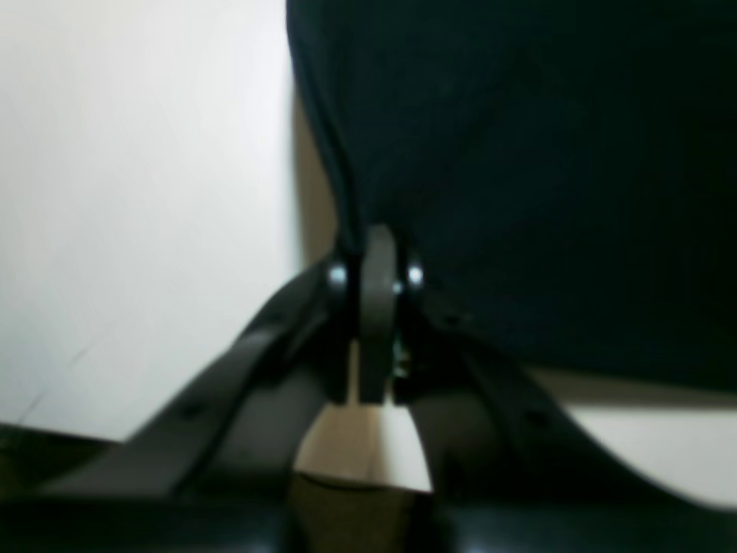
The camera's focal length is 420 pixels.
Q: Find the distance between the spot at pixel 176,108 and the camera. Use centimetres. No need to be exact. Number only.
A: 16
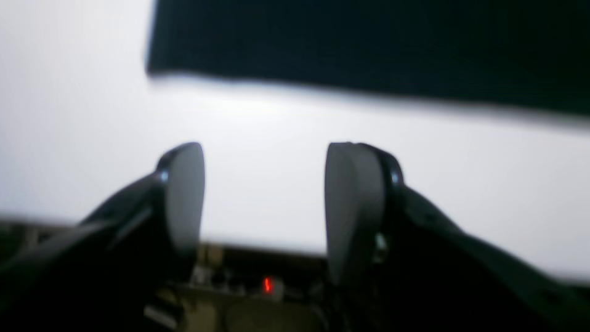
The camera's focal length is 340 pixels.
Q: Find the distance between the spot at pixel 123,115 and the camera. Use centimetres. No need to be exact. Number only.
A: 19
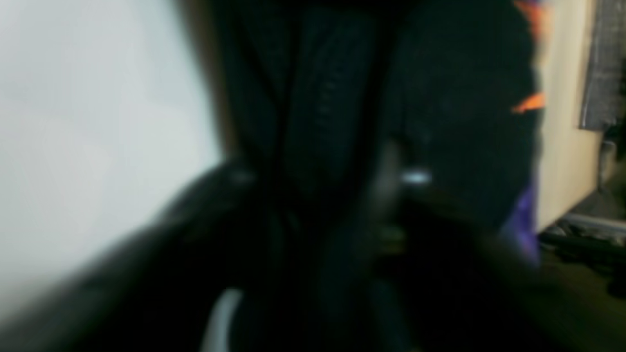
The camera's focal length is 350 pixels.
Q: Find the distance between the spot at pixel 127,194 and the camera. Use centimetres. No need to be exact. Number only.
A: 8
